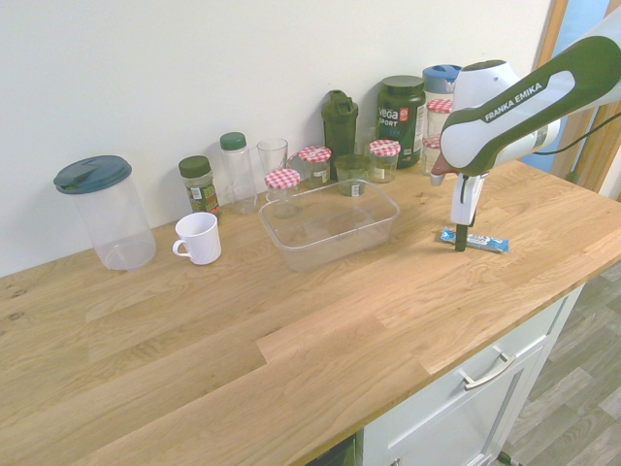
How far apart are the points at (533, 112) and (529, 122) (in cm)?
1.3
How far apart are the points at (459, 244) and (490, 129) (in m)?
0.323
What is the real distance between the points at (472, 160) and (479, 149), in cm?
2.2
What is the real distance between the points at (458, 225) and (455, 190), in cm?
10.1
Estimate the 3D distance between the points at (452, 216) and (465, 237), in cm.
9.3
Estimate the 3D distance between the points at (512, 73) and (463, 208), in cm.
22.1
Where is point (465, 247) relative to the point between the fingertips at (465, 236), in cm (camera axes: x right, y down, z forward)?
-1.7, 2.1, -4.2
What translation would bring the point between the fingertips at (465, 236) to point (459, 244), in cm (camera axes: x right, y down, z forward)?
-2.8, 1.5, -4.0
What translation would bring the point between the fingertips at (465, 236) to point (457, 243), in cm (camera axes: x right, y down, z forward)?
-3.2, 1.3, -4.0
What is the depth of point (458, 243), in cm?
77.0
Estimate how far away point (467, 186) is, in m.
0.653
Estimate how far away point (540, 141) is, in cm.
55.2
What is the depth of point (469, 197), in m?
0.653
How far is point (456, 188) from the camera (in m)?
0.660
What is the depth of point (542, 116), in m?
0.434
